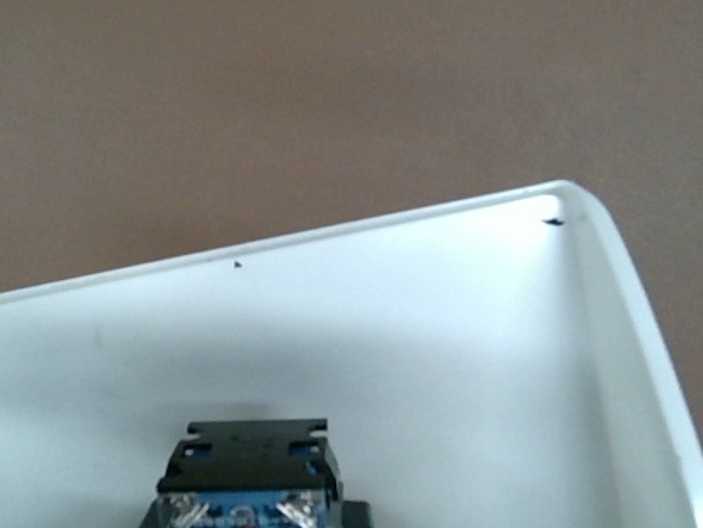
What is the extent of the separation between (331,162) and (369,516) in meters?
0.282

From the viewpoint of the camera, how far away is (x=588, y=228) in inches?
5.16

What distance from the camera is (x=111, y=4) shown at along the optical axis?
415mm

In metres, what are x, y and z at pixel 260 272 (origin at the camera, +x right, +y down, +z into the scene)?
(-0.026, 0.003, 0.186)

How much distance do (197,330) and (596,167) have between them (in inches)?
10.91

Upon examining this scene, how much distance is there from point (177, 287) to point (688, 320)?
0.306m

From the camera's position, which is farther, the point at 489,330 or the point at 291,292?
the point at 291,292

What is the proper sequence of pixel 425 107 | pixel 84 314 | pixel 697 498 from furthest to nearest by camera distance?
1. pixel 425 107
2. pixel 84 314
3. pixel 697 498

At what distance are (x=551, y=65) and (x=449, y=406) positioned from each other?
0.301m

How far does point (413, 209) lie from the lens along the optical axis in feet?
1.288

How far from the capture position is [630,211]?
0.385 metres

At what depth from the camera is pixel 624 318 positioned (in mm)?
123

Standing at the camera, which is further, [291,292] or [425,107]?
[425,107]

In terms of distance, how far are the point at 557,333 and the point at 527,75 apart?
28.9cm

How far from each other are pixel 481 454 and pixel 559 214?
7.8 centimetres

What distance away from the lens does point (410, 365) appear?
0.143 meters

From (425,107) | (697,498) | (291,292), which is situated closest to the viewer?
(697,498)

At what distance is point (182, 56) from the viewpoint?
1.348ft

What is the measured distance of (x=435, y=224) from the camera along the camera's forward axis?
7.44 inches

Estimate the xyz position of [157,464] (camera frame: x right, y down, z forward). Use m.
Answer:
(-0.060, 0.062, 0.196)

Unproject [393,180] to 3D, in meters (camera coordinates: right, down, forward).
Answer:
(0.024, -0.049, 0.398)

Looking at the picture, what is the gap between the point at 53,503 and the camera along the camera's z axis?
0.628ft

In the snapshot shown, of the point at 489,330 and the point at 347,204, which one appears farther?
the point at 347,204
